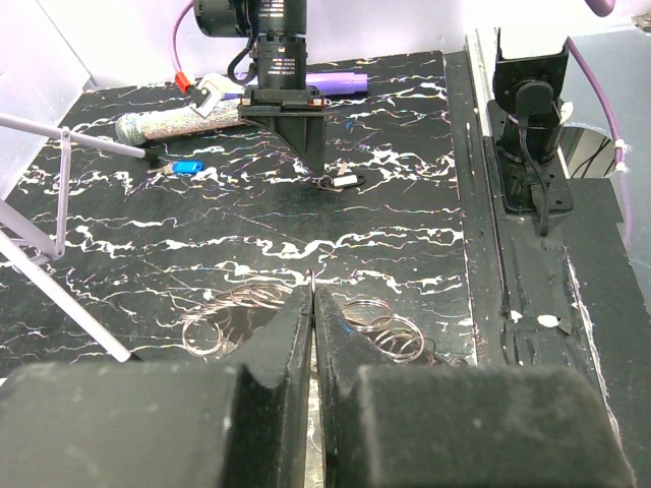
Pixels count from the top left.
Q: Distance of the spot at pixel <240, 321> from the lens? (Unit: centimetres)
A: approx. 43.6 centimetres
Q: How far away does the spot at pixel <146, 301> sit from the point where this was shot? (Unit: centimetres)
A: approx. 47.4 centimetres
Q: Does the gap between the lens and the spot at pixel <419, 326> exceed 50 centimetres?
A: no
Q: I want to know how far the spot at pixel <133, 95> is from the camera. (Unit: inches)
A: approx. 29.8 inches
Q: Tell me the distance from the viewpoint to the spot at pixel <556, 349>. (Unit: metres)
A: approx. 0.363 metres
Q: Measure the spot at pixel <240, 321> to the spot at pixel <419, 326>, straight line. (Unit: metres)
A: approx. 0.190 metres
